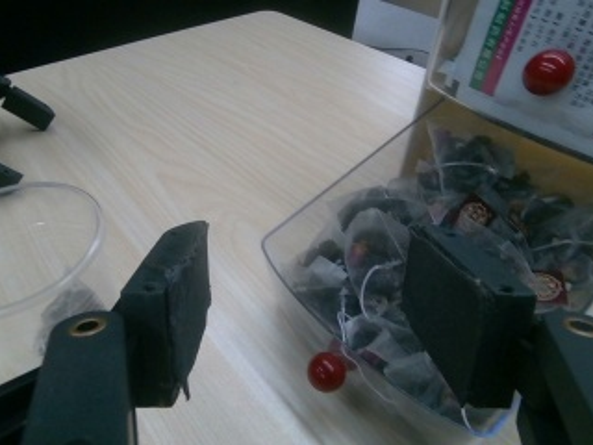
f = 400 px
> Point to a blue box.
no blue box in this image
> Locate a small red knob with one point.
<327, 369>
